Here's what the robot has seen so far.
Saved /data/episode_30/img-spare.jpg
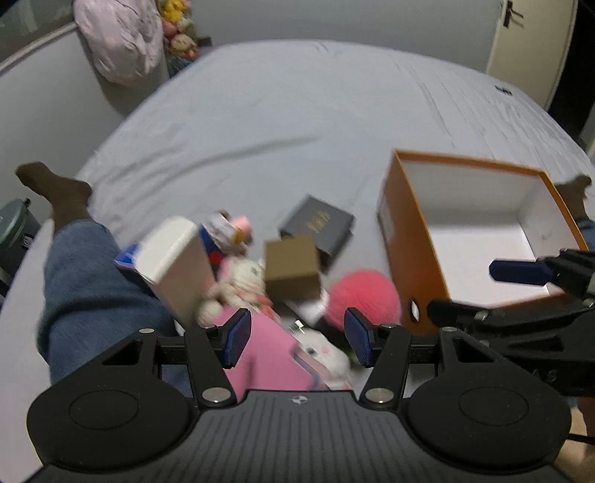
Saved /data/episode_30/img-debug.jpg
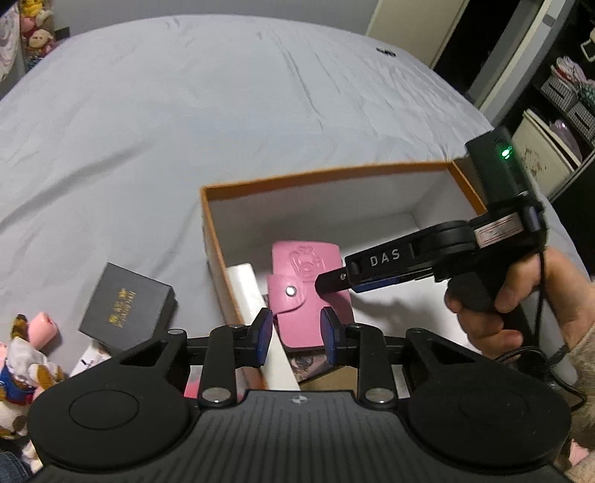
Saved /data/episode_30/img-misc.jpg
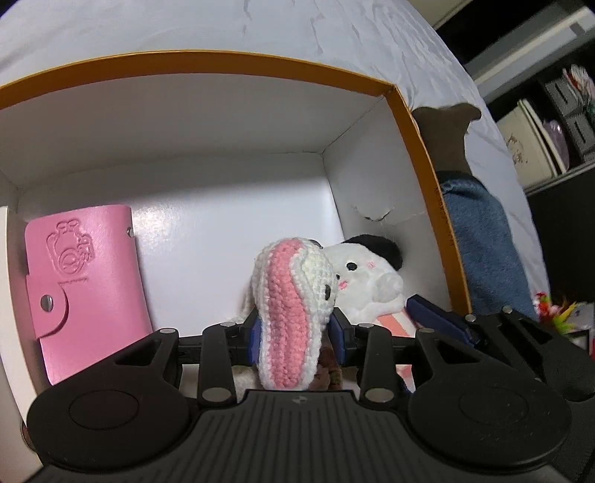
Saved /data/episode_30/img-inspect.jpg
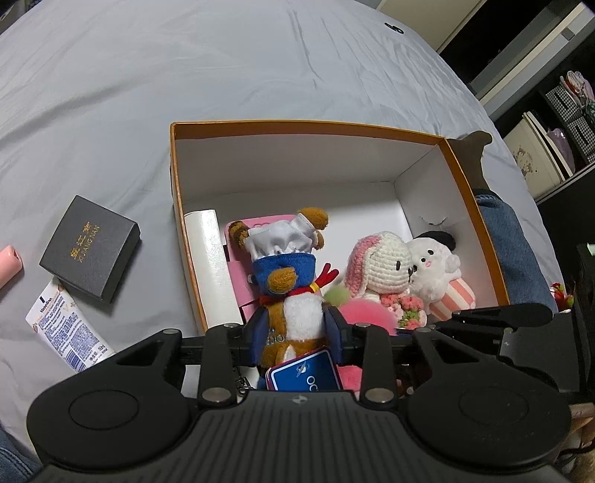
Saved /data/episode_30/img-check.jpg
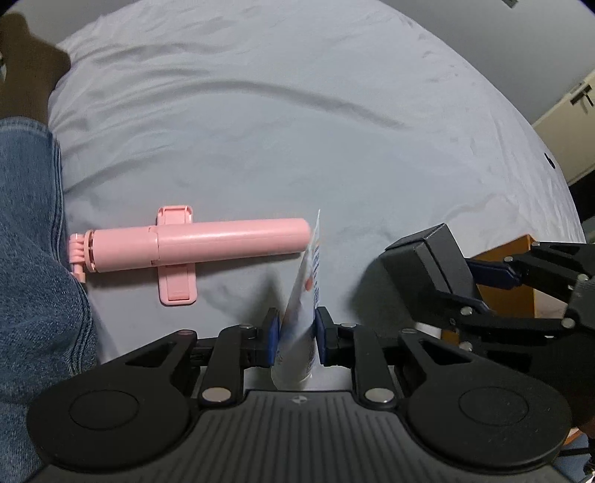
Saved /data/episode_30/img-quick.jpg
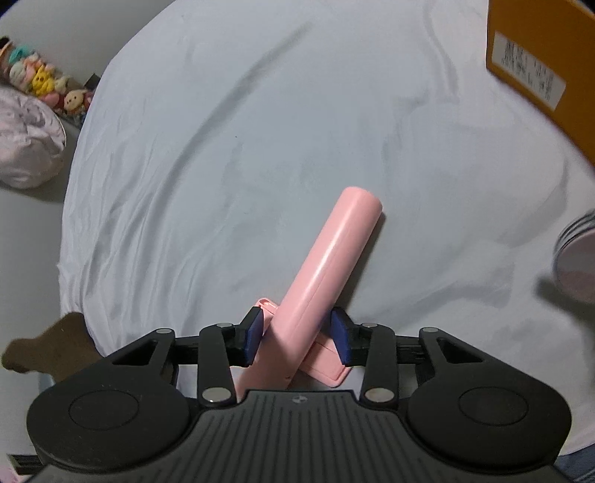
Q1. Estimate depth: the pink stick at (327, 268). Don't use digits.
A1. One hundred fifty millimetres

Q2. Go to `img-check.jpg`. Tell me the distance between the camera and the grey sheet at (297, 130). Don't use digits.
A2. Two hundred eighty-one millimetres

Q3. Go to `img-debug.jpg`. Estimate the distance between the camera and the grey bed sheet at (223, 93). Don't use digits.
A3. Four hundred forty-four millimetres

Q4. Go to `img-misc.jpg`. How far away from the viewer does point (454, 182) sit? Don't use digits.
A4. Two hundred eighty-two millimetres

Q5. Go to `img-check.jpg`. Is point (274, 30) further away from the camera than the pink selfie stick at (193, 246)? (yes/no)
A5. Yes

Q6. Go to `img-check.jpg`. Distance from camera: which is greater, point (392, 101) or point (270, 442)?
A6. Point (392, 101)

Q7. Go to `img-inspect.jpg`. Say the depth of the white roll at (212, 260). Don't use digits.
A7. One hundred ninety-one millimetres

